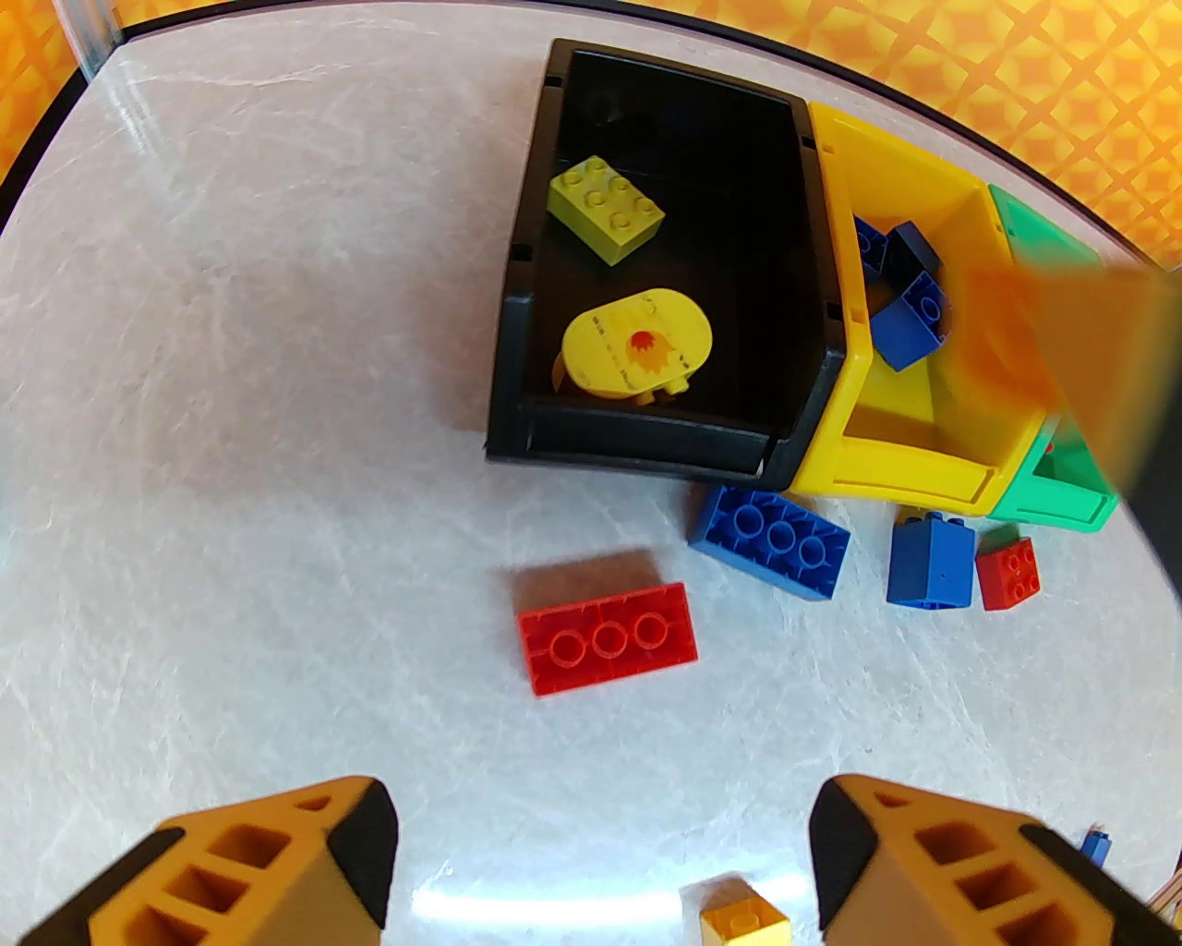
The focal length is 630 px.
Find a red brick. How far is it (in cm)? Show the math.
Position in the image: (606, 637)
Edge pixels: (523, 656), (691, 622)
Size in the image = √((691 − 523)² + (656 − 622)²) = 171 px
Real size ≈ 6.5 cm
Depth = focal length × real size ÷ size in the image = 630 × 6.5 ÷ 171 = 23.9 cm
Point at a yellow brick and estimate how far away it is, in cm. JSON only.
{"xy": [606, 209], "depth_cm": 26.0}
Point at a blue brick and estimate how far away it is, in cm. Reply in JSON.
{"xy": [770, 540], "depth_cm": 25.5}
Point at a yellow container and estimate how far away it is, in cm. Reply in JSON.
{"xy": [914, 463], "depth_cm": 24.0}
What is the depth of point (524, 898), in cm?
22.0
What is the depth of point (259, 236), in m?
0.252
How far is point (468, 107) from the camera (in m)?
0.287
